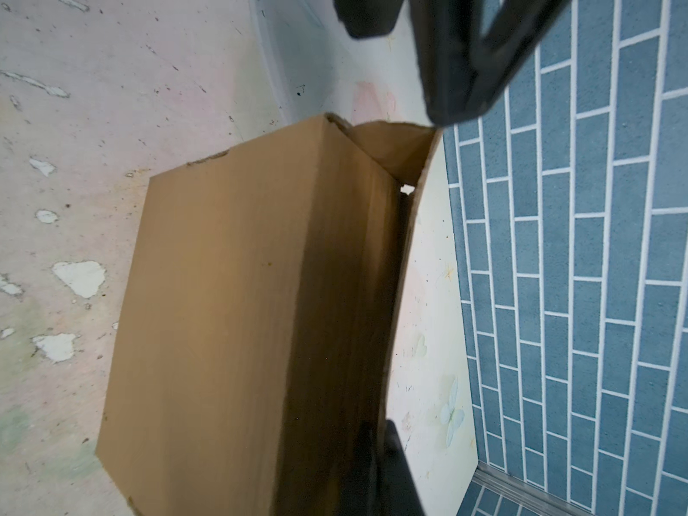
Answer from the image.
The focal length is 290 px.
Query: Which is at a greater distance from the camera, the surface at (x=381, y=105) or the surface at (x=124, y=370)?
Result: the surface at (x=381, y=105)
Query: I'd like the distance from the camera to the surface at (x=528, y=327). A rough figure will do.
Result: about 49 centimeters
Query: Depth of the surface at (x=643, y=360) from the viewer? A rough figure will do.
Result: about 38 centimeters
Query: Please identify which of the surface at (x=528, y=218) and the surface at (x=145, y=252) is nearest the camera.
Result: the surface at (x=145, y=252)
